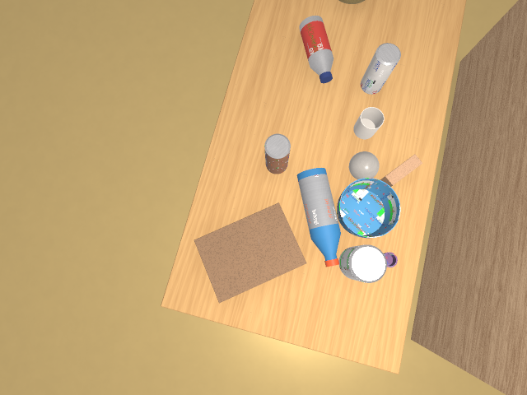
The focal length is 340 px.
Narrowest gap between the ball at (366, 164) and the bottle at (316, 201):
5 centimetres
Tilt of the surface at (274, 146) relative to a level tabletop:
0 deg
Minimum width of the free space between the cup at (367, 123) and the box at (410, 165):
9 centimetres
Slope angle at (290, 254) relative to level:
0 deg
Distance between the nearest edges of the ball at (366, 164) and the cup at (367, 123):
4 centimetres
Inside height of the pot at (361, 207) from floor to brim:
7 centimetres
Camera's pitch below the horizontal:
79 deg
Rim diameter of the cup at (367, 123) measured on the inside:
5 centimetres
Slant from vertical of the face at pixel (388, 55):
90 deg
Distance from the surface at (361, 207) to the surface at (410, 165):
14 centimetres
